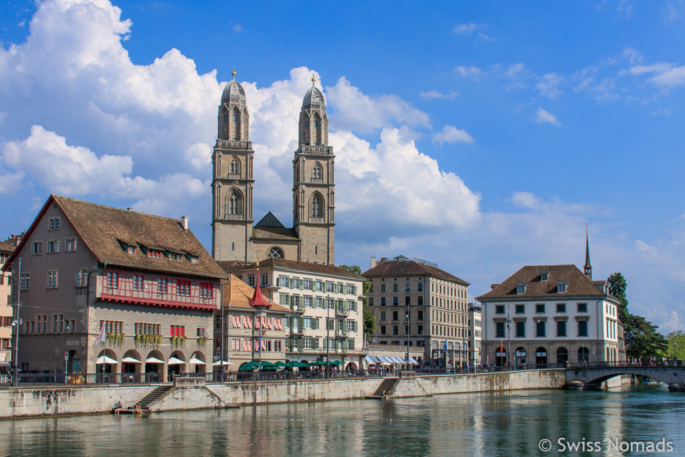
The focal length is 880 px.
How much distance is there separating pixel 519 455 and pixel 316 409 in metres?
22.9

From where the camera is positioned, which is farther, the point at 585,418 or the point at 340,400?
the point at 340,400

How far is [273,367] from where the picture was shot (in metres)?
66.2

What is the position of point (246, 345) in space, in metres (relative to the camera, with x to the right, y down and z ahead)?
(-8.37, 10.20, 76.44)

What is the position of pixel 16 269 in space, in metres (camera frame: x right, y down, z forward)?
(-23.99, 3.00, 64.50)

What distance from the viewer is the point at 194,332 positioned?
66.5 m

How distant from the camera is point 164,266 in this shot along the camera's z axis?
6412cm

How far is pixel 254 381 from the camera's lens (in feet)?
201

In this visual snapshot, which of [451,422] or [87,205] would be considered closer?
[451,422]

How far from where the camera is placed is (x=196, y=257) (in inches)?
2709

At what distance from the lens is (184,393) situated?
55.0 meters

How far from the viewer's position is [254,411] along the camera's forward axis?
185ft

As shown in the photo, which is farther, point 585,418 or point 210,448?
point 585,418

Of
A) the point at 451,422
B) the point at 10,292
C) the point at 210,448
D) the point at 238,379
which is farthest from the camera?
the point at 10,292

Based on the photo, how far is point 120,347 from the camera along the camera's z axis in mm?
60438

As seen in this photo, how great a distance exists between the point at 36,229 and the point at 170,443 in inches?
1176

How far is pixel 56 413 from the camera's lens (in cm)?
4850

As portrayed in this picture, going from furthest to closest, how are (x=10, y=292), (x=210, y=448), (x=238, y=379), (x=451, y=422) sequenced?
(x=10, y=292) → (x=238, y=379) → (x=451, y=422) → (x=210, y=448)

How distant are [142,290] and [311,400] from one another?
585 inches

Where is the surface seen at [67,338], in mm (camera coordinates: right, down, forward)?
(-18549, 7393, 59094)

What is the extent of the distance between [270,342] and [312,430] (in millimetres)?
32958

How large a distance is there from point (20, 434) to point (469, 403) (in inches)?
1500

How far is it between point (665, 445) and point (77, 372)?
36.1 metres
